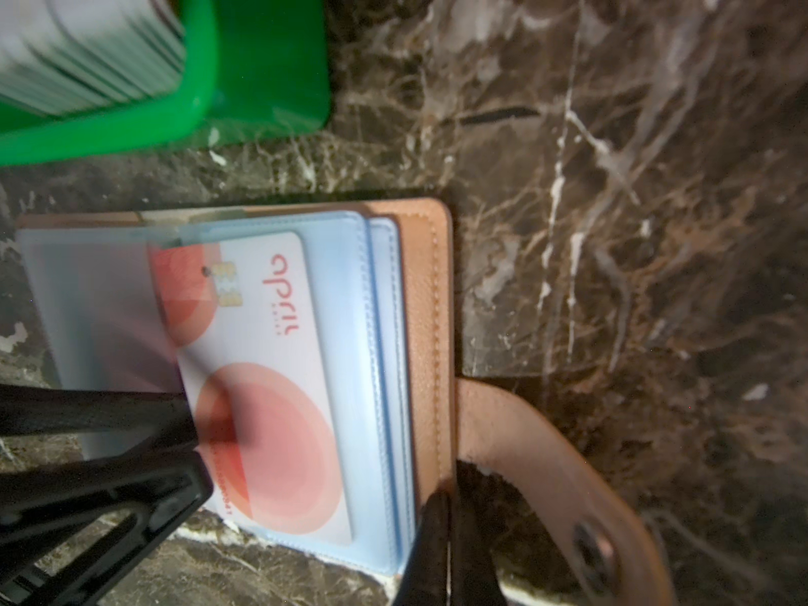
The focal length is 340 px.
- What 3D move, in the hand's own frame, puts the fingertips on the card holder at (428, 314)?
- 4 millimetres left, then 52 millimetres up, then 9 millimetres forward.
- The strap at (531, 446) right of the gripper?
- Yes.
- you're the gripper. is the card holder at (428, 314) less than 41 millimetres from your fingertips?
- No.
